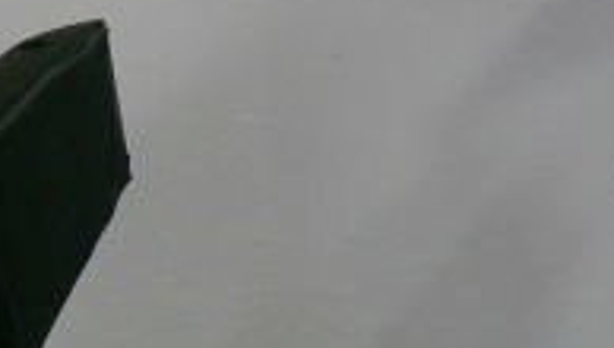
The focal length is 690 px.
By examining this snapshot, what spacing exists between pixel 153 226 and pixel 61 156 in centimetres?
11.7

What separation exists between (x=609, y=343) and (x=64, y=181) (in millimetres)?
135

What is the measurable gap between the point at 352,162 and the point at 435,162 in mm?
24

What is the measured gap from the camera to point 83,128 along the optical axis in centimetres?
9.5

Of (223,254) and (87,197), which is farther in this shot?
(223,254)

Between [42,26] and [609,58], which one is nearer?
[609,58]

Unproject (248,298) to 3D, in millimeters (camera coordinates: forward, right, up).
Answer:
(189, -16, -33)

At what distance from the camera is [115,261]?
202 mm

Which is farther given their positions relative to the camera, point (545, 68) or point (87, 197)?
point (545, 68)

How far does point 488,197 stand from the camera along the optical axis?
0.188 m

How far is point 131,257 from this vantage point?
20.1 cm

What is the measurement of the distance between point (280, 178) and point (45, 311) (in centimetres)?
12.1

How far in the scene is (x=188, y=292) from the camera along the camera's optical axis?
0.193 meters

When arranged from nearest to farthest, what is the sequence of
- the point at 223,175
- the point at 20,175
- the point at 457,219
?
the point at 20,175, the point at 457,219, the point at 223,175

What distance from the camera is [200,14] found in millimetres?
237

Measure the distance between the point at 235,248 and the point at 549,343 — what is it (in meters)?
0.087

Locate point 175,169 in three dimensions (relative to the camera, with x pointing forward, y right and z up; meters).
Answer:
(0.211, -0.040, 0.002)

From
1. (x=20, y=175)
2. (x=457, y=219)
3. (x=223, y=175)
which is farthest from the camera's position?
(x=223, y=175)

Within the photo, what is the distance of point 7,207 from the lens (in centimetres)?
7.7

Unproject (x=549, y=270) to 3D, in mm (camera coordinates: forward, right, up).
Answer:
(176, 63, -25)

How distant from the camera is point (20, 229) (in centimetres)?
8.0

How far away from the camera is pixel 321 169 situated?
20.1cm
